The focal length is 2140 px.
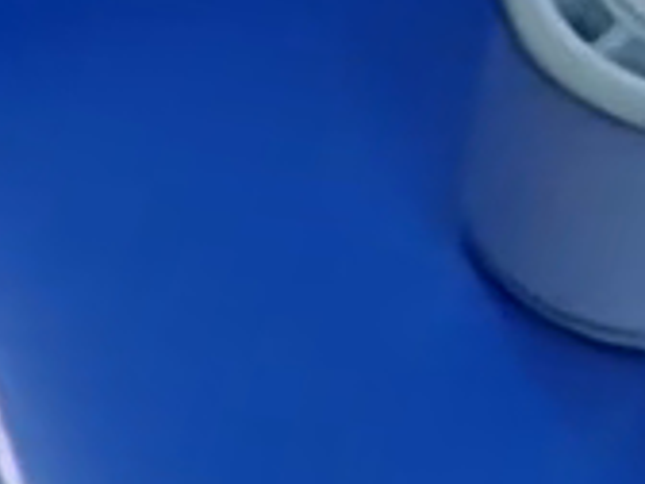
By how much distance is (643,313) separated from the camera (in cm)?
34.5

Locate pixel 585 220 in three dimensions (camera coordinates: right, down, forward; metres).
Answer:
(0.040, -0.003, 0.332)

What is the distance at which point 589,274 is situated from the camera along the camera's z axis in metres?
0.34

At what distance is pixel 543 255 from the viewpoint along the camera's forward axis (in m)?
0.34

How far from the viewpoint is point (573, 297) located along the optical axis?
345mm

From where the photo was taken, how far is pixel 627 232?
0.33m

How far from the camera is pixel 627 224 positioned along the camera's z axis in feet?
1.08

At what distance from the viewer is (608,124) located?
315mm

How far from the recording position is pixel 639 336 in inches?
13.82

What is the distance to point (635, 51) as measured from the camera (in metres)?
0.32
